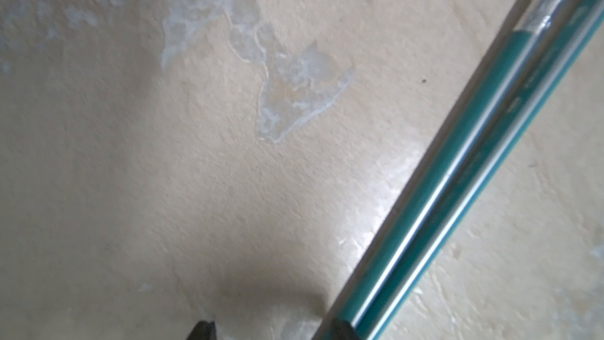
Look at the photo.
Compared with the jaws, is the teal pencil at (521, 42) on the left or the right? right
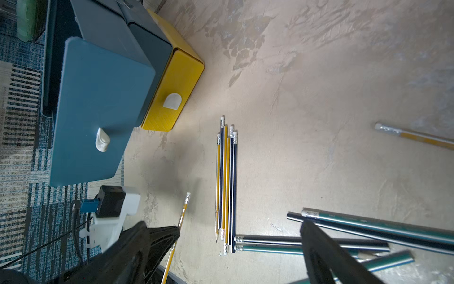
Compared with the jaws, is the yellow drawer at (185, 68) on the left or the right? left
